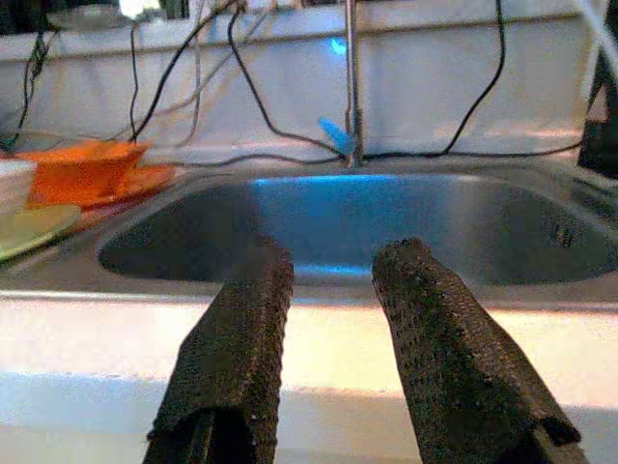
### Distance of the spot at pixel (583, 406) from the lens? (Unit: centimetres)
roughly 14.6 centimetres

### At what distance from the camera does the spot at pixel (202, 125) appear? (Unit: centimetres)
roughly 66.8 centimetres

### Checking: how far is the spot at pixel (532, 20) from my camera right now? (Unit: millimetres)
roughly 529 millimetres

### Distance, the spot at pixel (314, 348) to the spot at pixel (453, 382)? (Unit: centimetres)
roughly 12.9 centimetres

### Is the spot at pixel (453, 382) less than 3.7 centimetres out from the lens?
no

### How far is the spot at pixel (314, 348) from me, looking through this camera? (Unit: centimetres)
roughly 18.7 centimetres

